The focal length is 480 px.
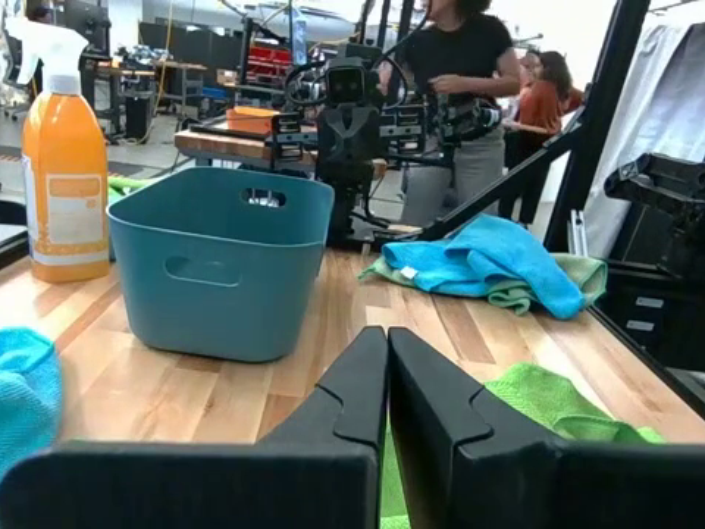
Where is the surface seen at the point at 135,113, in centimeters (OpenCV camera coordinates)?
(-259.8, -180.5, 565.9)

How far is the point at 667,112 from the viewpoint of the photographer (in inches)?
117.94

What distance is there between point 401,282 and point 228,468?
626mm

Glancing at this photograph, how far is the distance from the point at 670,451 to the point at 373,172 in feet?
2.347

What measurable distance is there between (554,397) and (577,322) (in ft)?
0.963

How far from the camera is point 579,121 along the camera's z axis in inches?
27.90

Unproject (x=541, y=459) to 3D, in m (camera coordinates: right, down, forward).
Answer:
(0.017, 0.018, 0.043)

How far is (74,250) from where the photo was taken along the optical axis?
0.505 meters

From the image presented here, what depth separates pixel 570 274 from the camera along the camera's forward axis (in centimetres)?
68.7

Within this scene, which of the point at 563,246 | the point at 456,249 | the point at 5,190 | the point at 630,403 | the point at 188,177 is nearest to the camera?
the point at 630,403

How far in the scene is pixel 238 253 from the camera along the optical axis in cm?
37.1

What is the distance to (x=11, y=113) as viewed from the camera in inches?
203.32

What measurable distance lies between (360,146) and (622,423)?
1.247 feet

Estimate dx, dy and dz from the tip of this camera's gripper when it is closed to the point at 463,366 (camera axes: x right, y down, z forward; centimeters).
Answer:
(10.2, 8.2, 36.6)

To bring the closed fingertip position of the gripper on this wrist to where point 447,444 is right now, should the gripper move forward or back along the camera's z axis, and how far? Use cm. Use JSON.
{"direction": "back", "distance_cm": 4.4}

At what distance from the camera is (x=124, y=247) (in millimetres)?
374

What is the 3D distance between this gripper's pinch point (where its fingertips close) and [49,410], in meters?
0.282

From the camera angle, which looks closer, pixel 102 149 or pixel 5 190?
pixel 102 149

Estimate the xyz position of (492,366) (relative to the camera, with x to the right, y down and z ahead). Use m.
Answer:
(0.143, 0.104, 0.484)

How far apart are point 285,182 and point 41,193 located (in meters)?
0.271

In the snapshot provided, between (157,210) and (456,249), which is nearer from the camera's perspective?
(157,210)

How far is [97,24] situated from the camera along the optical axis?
16.774 ft

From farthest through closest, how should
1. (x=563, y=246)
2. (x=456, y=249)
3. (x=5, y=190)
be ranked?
(x=5, y=190) → (x=563, y=246) → (x=456, y=249)

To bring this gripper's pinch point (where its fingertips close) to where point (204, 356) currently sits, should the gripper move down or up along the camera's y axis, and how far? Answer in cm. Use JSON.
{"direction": "down", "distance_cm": 6.2}

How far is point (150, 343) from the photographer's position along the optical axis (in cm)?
41.7

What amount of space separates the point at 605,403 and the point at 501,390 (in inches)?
5.69

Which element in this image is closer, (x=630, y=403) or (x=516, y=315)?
(x=630, y=403)
